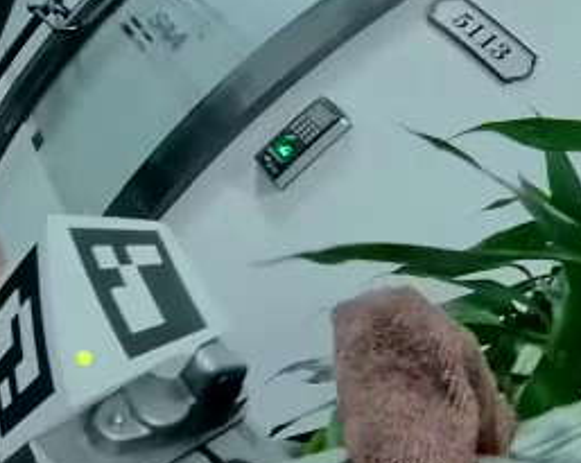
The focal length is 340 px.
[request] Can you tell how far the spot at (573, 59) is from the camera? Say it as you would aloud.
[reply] Five hundred twenty-two millimetres
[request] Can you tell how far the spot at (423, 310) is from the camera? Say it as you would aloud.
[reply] Eighty-eight millimetres
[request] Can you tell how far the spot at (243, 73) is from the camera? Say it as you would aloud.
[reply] Seven hundred eighty-five millimetres
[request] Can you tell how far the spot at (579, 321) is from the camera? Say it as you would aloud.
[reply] One hundred ninety-six millimetres
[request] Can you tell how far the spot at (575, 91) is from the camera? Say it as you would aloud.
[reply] Five hundred eleven millimetres
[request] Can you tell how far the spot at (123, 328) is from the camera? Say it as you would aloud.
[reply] One hundred sixteen millimetres
